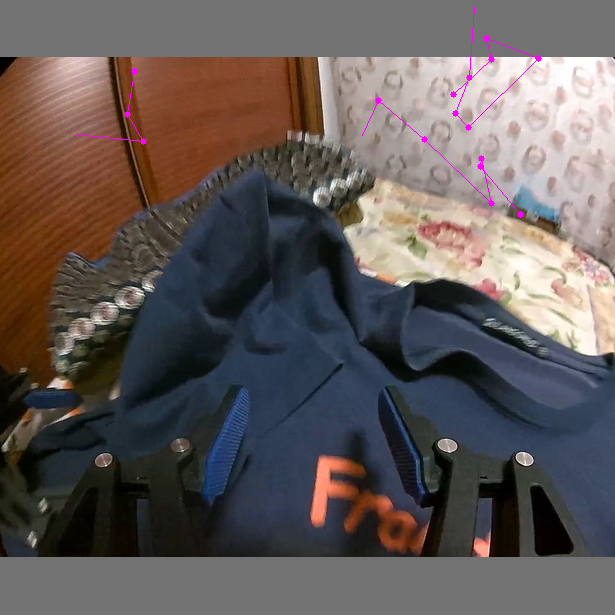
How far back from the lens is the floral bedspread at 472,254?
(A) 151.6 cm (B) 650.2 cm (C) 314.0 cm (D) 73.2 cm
D

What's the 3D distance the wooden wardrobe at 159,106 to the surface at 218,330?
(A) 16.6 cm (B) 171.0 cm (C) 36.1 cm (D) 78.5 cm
D

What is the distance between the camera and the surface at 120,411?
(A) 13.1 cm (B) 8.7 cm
A

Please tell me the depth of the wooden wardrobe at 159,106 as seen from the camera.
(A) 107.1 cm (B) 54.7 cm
B

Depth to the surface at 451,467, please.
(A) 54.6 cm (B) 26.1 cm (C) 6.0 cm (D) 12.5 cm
C

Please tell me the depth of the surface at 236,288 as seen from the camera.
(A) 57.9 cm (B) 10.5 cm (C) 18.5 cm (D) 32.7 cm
C

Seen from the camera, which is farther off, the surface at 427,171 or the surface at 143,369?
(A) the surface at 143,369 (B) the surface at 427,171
B

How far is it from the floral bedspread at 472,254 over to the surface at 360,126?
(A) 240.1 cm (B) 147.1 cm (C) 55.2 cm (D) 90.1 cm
B

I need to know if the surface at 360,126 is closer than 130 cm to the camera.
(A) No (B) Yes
A

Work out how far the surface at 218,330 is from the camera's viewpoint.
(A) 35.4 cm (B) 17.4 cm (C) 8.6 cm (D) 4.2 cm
B

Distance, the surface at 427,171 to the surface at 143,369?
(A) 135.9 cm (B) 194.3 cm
B

